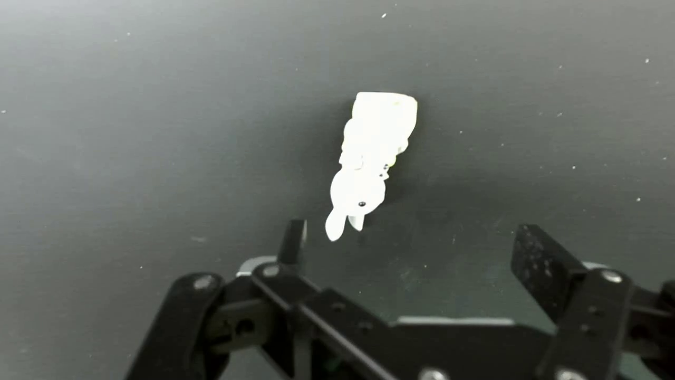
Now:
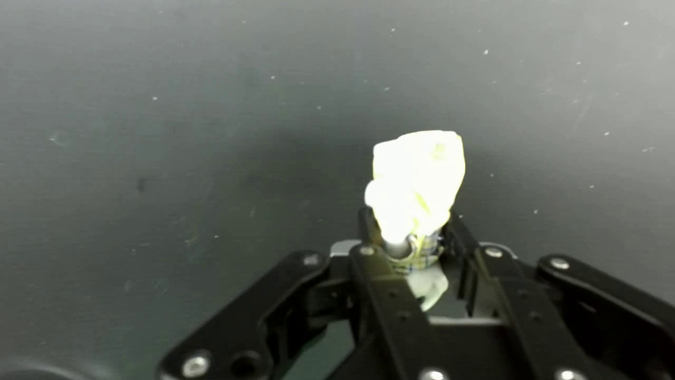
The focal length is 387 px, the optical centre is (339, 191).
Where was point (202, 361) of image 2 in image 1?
on the gripper
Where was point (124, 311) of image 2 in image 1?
hidden
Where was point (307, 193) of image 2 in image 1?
[498, 213]
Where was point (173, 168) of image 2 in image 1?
[386, 221]
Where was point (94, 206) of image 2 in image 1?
[327, 265]
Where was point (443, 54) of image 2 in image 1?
[608, 71]
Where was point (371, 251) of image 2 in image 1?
on the gripper
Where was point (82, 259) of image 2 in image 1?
hidden
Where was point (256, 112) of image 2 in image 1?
[450, 161]
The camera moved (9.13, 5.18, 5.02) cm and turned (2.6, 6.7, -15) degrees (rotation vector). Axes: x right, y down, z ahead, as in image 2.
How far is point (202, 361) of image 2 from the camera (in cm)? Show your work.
Same point in image 1: it moves with the camera, so can't triangulate
Depth by eye ≈ 8.1 cm
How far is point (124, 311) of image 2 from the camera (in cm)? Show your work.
Same point in image 1: hidden, so can't triangulate
Depth by eye ≈ 26.9 cm
